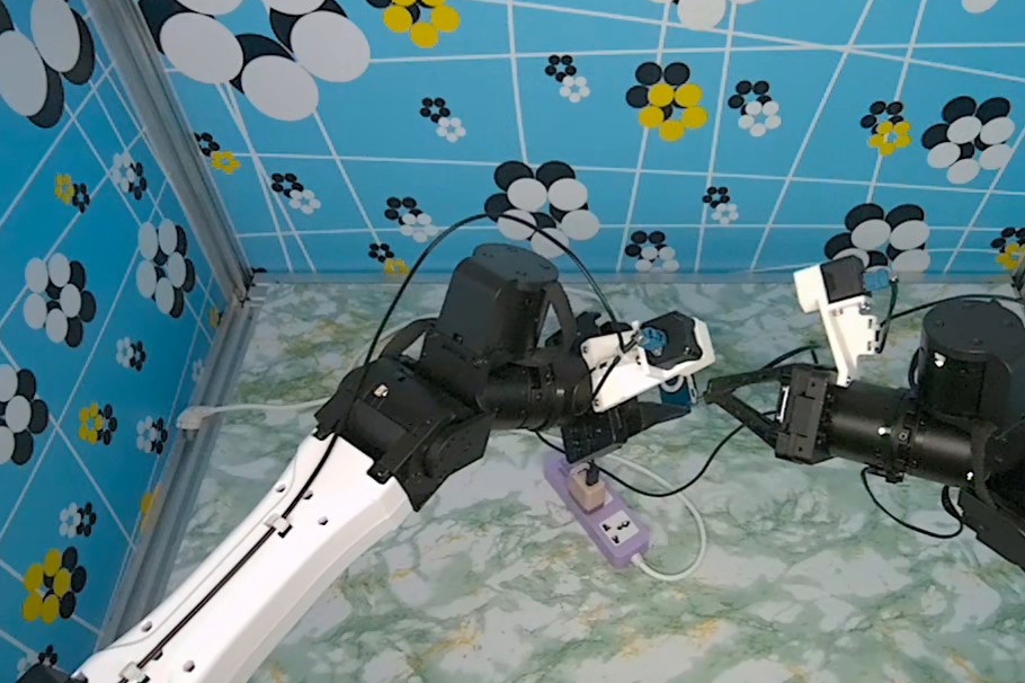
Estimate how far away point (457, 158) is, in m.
1.098
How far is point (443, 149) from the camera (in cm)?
109.9
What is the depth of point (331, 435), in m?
0.477
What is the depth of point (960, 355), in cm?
48.9
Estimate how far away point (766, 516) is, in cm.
98.1
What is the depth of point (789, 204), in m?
1.176
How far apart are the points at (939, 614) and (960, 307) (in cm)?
51.7
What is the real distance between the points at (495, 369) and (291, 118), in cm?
68.1
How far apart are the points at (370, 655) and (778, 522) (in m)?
0.484
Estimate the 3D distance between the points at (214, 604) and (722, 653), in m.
0.599
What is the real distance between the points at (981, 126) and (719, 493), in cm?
58.4
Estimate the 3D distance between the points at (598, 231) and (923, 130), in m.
0.457
